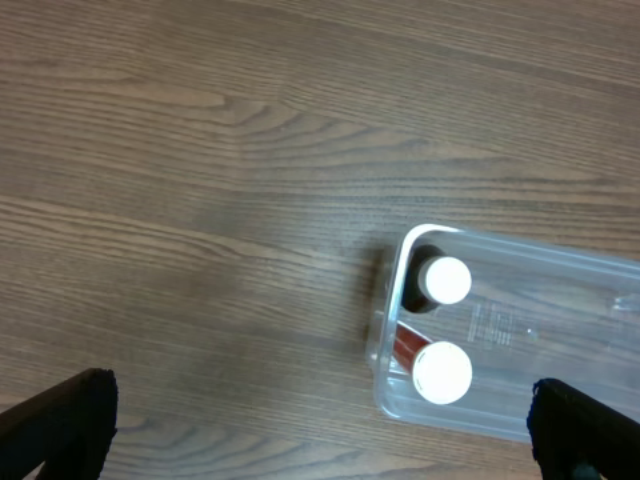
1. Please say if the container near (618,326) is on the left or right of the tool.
Right.
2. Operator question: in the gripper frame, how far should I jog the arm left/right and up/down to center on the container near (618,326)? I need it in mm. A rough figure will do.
278 mm right; 176 mm down.
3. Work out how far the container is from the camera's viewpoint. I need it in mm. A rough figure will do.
402 mm.
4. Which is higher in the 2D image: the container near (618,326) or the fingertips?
The container near (618,326).
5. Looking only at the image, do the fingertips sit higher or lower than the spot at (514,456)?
Higher.
